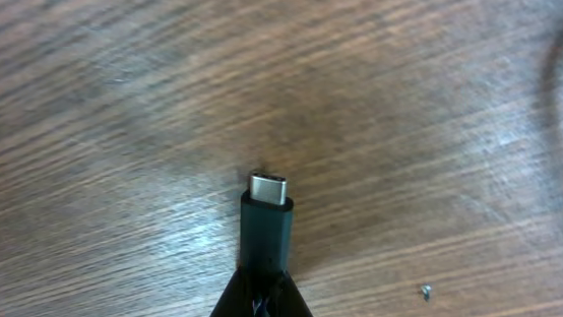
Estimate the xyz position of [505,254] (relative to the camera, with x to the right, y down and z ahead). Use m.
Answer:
(0.059, 0.025, 0.089)

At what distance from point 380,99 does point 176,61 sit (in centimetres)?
4.2

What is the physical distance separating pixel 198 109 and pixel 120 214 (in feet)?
0.122

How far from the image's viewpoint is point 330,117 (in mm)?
70

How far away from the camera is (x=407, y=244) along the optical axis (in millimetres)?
87

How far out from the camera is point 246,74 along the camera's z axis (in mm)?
66

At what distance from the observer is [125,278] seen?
9.3 cm

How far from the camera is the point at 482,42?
0.208 feet

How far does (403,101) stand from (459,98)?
0.036 ft

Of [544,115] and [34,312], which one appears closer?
[544,115]

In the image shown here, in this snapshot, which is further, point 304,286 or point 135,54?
point 304,286

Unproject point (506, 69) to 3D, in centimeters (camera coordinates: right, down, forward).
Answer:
(4.3, -1.7, 6.6)

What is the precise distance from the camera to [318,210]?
82mm

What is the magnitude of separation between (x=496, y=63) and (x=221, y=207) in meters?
0.066

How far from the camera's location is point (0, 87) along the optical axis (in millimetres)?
66

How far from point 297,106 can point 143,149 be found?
1.42 inches

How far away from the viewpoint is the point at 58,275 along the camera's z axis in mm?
93

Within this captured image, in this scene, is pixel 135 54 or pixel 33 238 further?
pixel 33 238

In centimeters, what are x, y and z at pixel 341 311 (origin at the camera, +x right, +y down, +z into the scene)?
(1.8, 4.6, 10.0)

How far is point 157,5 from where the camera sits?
60mm

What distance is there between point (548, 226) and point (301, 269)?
0.204 feet
